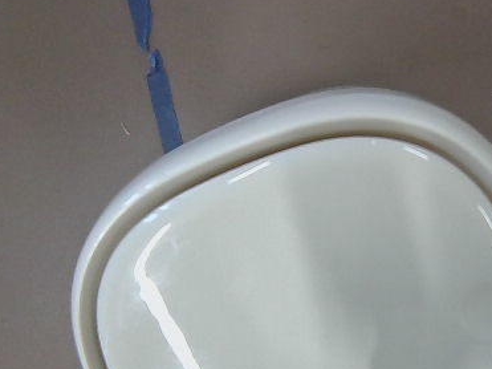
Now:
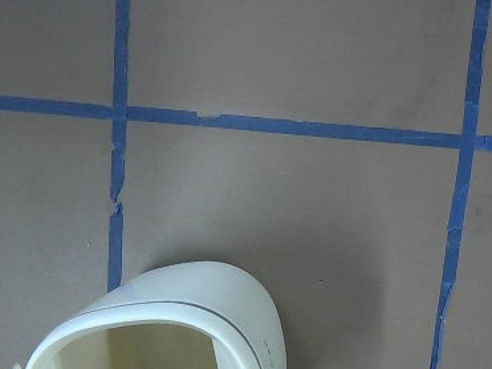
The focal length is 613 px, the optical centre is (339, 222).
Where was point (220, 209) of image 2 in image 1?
[314, 14]
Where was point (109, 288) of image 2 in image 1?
hidden
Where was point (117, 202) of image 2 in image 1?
[151, 50]
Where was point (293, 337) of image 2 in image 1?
hidden
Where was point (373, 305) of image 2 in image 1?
out of view
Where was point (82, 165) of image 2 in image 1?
[82, 3]
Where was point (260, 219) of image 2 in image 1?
[381, 14]
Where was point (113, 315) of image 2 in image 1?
[206, 148]
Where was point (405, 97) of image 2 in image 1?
out of view
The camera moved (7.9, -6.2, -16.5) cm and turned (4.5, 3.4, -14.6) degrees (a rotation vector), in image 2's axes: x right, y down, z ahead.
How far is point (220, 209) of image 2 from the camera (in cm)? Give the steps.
In image 1: (314, 14)
Lens distortion: small
With the camera's turn undone = (314, 14) rotated by (-4.5, -3.4, 14.6) degrees = (325, 61)
Shift in y = 61 − 209 = -148 px
Pixels from centre = 61 − 222 = -161 px
Depth = (focal length × move down − pixels from centre × move ahead) / shift = (613 × (-6.2) − (-161) × (-16.5)) / (-148) = (-3800.6 − 2656.5) / (-148) = -6457.1 / (-148) = 43.6 cm
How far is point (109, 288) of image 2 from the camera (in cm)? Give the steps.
In image 1: hidden, so can't triangulate
Depth by eye ≈ 45.3 cm
